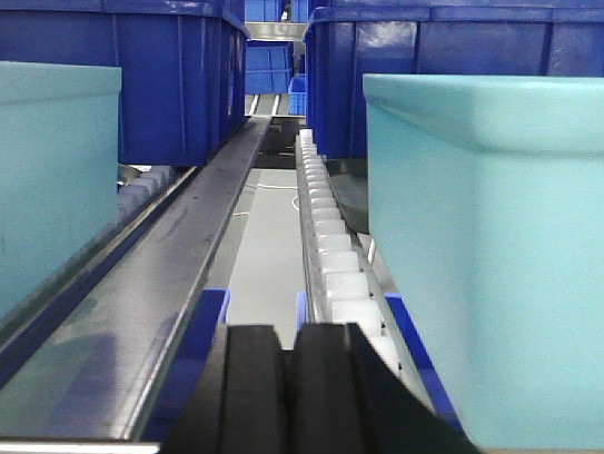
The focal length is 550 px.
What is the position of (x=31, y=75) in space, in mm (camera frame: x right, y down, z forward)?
(-127, -71, 254)

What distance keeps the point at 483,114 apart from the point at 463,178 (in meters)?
0.029

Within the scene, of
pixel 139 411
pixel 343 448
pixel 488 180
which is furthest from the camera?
pixel 139 411

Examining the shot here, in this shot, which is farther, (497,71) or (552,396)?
(497,71)

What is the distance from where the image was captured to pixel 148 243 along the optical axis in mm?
342

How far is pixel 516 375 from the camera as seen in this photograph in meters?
0.168

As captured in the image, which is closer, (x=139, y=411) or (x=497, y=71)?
(x=139, y=411)

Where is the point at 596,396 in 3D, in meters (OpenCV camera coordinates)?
(0.090, 0.052, 0.174)

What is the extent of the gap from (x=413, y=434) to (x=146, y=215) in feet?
1.381

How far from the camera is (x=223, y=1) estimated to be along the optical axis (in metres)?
0.633

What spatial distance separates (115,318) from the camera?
0.781 feet

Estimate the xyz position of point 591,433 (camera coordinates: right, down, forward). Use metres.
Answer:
(0.091, 0.065, 0.180)

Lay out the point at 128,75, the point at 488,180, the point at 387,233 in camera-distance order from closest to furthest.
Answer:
the point at 488,180 < the point at 387,233 < the point at 128,75

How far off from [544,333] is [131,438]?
5.48 inches

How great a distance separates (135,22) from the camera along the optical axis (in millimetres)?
556

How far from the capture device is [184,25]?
0.562 metres

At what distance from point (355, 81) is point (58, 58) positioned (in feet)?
1.027

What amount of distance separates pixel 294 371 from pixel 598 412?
129 millimetres

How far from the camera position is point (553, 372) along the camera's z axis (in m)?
0.165

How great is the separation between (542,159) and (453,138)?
0.035 meters

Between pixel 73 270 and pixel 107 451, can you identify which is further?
pixel 73 270

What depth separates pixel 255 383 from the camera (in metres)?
0.092

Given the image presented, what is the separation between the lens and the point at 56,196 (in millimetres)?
295
